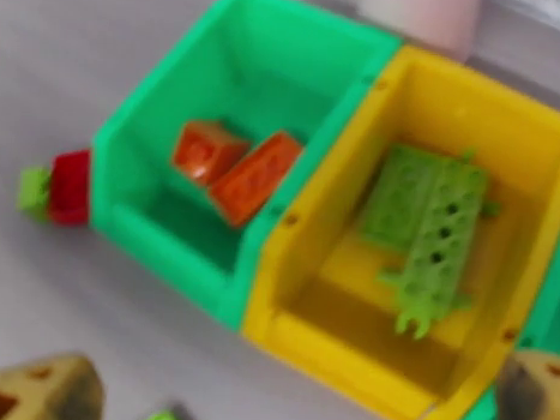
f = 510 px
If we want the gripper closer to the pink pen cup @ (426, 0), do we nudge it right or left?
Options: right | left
right
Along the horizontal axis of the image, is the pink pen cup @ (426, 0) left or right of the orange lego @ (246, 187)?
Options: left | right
right
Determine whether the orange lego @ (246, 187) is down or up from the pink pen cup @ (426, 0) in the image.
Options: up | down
down
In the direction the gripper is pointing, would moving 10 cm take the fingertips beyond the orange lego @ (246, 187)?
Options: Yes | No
No
